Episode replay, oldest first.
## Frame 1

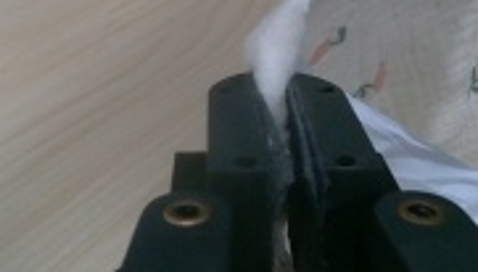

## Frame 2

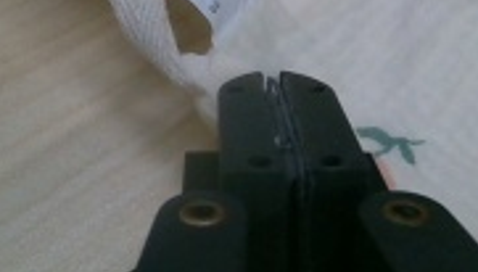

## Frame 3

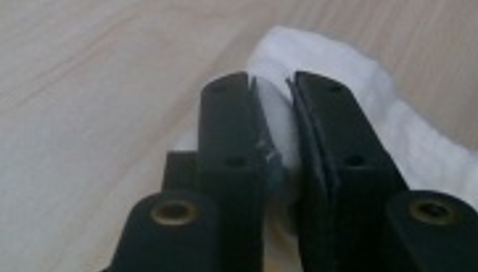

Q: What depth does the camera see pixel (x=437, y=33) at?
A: 196 mm
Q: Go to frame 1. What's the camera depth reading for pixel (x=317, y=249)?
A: 78 mm
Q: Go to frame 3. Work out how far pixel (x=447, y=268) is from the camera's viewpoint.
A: 61 mm
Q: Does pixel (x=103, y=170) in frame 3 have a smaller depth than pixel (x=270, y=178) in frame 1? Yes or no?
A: No
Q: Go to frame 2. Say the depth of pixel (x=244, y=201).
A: 77 mm
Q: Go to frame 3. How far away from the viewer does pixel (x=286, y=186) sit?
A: 92 mm
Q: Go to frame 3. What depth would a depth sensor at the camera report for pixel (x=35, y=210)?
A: 122 mm
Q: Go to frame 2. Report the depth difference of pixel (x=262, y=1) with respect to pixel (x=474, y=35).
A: -32 mm
